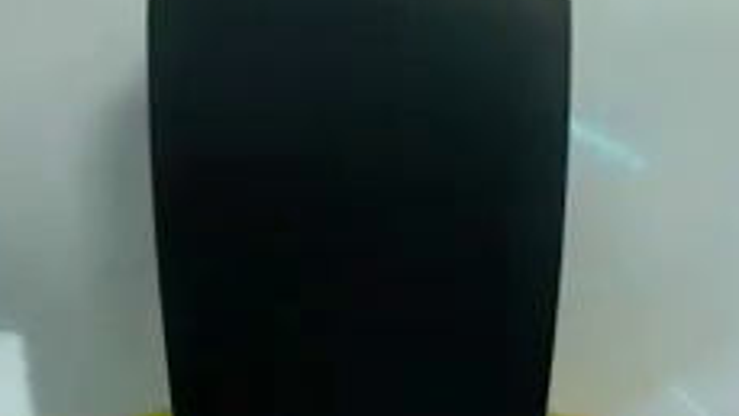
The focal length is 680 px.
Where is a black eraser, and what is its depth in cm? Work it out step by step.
Location: (363, 288)
Opposite edges: (166, 328), (553, 328)
Span in the image = 553 - 166 = 387 px
Actual span ≈ 4.9 cm
Depth = focal length × actual span / span in the image = 680 × 4.9 / 387 = 8.6 cm
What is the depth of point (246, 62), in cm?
7.7
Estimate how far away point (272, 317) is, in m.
0.081
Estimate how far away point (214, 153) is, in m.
0.078
